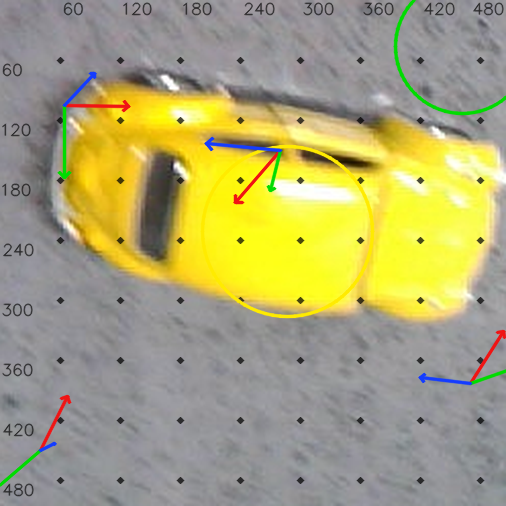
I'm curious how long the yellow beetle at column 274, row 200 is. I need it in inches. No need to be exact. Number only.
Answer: 4
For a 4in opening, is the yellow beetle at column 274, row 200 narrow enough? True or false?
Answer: true
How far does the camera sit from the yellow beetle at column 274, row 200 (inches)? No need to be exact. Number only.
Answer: 9
